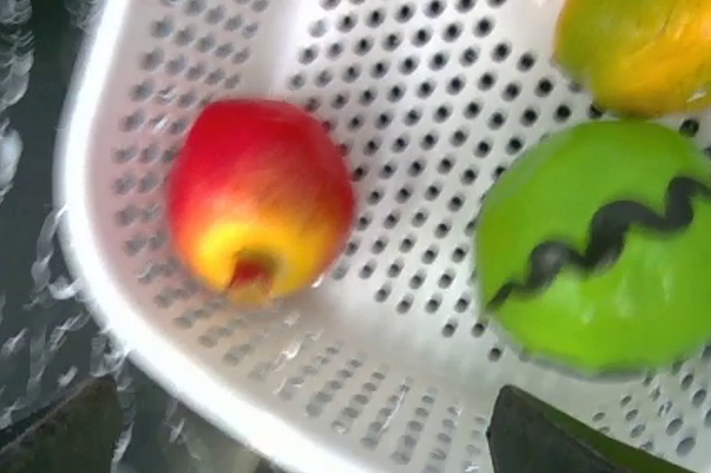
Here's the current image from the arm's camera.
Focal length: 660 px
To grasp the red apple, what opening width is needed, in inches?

around 2.7 inches

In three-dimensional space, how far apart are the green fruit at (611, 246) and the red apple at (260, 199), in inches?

around 4.3 inches

